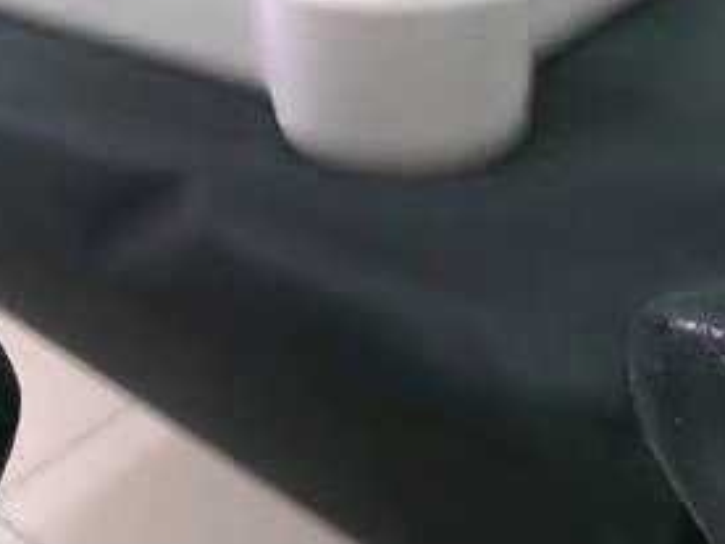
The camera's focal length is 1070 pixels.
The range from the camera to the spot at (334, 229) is 203 mm.
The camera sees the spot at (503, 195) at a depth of 208 mm.
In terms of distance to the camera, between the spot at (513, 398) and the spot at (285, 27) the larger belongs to the spot at (285, 27).
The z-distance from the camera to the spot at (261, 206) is 211 mm.
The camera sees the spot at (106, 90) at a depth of 263 mm.
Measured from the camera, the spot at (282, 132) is 233 mm away.
